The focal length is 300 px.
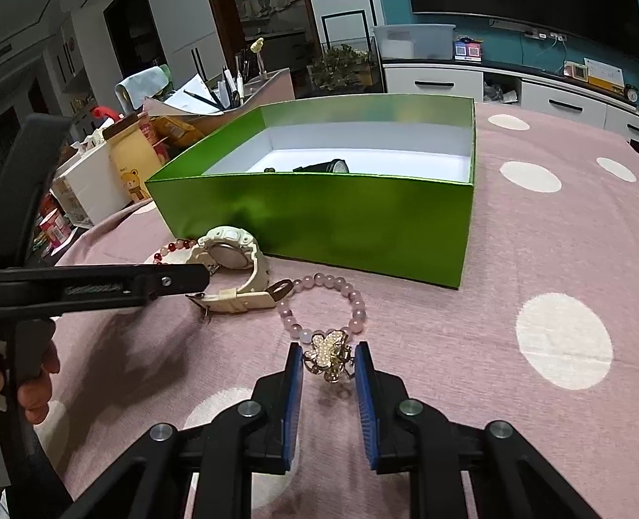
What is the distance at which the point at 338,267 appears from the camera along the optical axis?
21.0 cm

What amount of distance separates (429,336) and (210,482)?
13.7 cm

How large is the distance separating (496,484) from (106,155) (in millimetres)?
556

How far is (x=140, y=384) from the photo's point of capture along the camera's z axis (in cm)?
16.6

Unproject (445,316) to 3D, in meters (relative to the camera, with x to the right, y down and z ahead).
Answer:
(0.074, 0.033, 0.162)

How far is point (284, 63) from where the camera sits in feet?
9.929

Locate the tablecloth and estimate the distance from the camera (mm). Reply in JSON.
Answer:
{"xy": [553, 261], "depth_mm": 168}

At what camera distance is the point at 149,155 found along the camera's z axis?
1.255 feet

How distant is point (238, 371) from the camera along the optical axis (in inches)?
6.41

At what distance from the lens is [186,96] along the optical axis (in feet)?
1.673

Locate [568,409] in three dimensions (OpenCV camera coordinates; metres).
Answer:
(0.127, 0.075, 0.097)

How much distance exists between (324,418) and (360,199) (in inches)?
4.60

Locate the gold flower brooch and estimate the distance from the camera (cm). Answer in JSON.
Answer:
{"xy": [328, 356], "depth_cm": 12.2}

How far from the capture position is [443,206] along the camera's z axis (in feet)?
0.456

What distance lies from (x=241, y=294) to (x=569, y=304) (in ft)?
0.708

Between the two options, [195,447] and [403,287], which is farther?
[403,287]

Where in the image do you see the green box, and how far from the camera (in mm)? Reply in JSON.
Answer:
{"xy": [335, 213], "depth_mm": 175}

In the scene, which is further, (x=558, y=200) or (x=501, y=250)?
(x=558, y=200)

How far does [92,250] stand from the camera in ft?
1.117

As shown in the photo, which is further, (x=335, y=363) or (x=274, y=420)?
(x=335, y=363)
